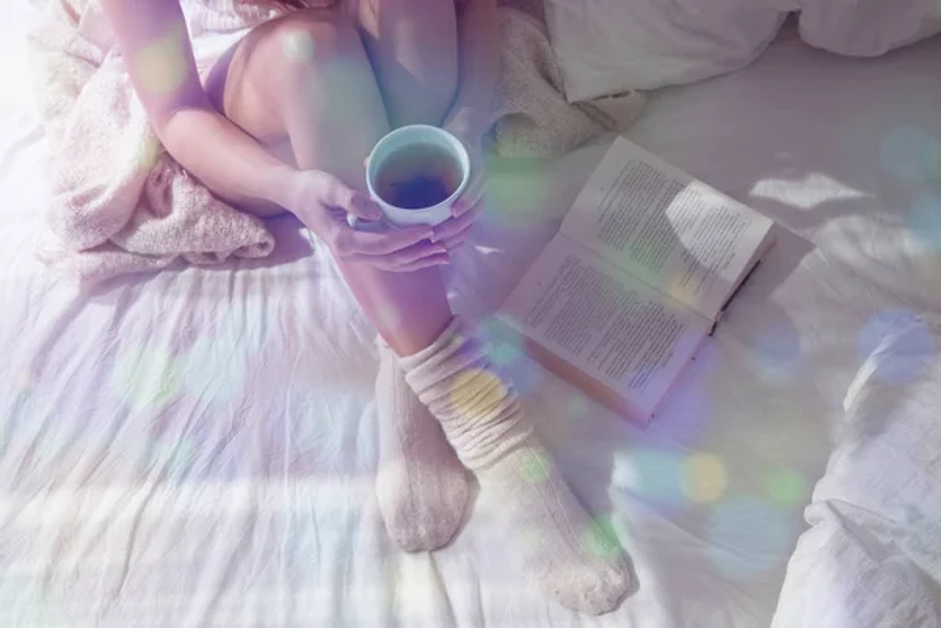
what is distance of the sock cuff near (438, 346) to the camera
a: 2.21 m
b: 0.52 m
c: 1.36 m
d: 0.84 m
c

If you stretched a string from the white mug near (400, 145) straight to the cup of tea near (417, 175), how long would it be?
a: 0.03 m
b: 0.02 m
a

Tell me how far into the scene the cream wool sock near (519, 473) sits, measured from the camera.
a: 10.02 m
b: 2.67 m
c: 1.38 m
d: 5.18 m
c

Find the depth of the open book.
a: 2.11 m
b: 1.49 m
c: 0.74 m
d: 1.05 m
b

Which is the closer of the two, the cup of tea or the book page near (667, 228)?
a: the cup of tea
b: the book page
a

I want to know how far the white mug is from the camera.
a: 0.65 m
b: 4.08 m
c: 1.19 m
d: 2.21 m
c

